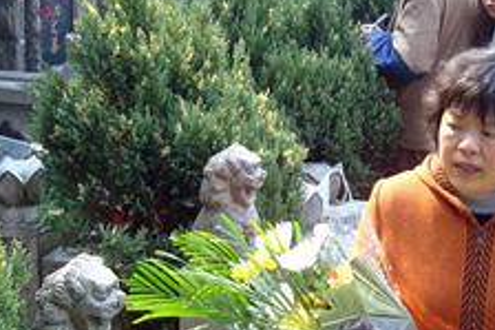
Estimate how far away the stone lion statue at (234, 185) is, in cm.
376.4
